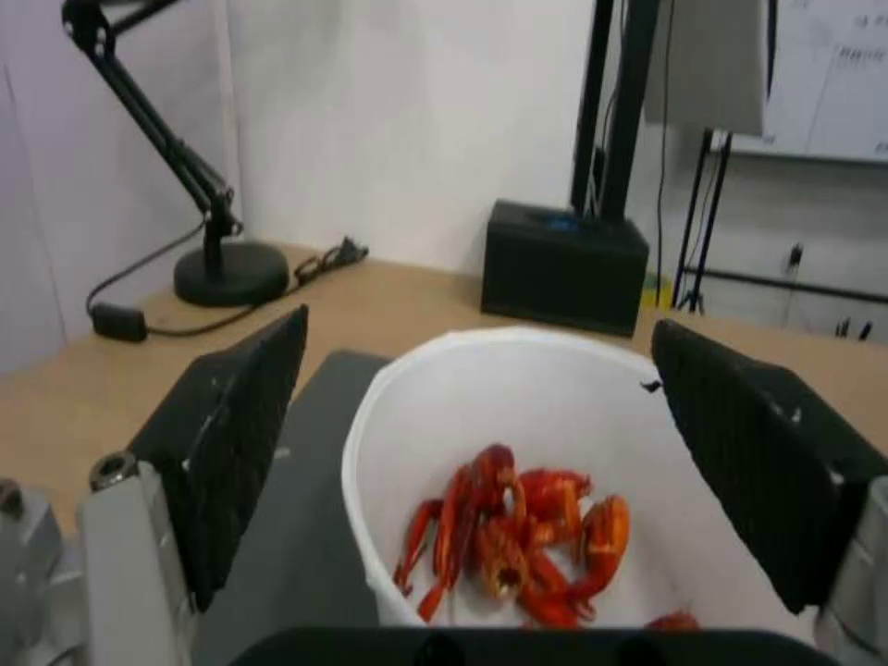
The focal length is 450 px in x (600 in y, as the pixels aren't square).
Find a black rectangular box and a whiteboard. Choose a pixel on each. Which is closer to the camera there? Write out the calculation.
Black rectangular box: at (562, 269), depth ≈ 56.8 cm
Whiteboard: at (828, 104), depth ≈ 227.6 cm
Comparison: 56.8 < 227.6
Closer to the camera: black rectangular box
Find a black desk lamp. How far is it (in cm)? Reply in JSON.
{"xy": [223, 274], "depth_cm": 58.0}
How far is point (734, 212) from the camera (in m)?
2.598
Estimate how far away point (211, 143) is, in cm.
71.9
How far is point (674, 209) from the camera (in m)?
2.663
